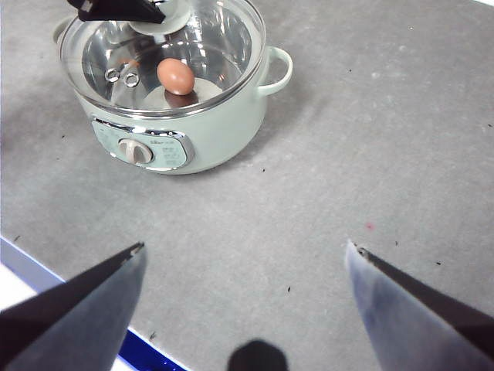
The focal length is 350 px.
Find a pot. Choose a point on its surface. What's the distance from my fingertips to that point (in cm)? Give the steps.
Where the fingertips would meet: at (252, 251), depth ≈ 13.4 cm
Pot: at (225, 116), depth ≈ 39.3 cm
Forward = object depth - fingertip depth = 39.3 - 13.4 = 25.9 cm
Right of the fingertips ≈ -3.2 cm
Down from the fingertips ≈ -10.3 cm
Distance = √(forward² + right² + down²) = √(25.9² + (-3.2)² + (-10.3)²) = 28.1 cm
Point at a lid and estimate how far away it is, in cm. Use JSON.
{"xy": [225, 46], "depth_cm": 48.1}
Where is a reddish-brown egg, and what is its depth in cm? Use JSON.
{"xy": [176, 76], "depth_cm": 44.7}
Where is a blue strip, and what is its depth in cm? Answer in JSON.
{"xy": [46, 270], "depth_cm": 42.0}
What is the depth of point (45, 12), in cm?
63.4
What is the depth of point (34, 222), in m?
0.448
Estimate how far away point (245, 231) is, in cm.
44.4
